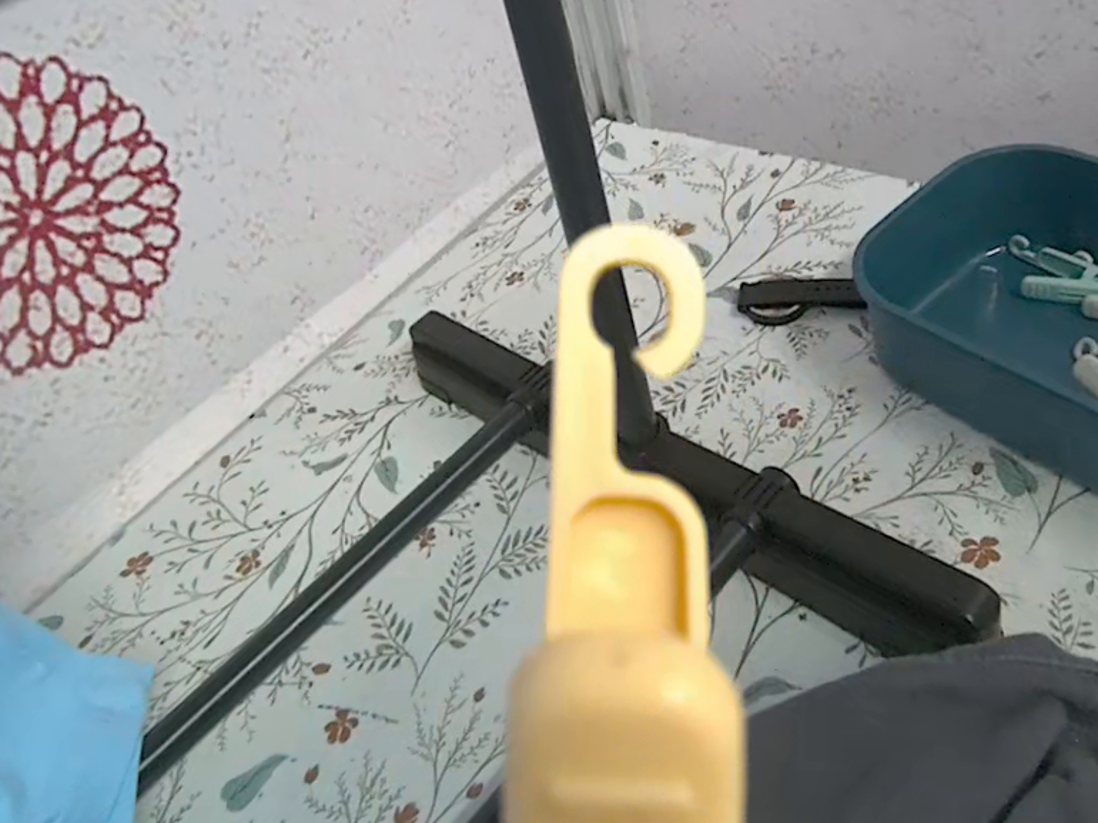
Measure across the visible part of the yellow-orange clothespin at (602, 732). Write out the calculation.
Physical span ≈ 1.5 cm
Endpoints: (508, 730), (743, 735)
Span in pixels = √((743 − 508)² + (735 − 730)²) = 235 px
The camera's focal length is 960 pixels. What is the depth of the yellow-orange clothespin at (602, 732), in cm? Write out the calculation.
Depth = focal length × physical span ÷ span in pixels = 960 × 1.5 ÷ 235 = 6.1 cm
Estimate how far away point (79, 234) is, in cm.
54.3
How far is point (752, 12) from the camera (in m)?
0.763
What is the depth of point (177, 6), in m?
0.550
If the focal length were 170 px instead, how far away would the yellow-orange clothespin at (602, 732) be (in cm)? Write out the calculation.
Depth = focal length × physical span ÷ span in pixels = 170 × 1.5 ÷ 235 = 1.1 cm
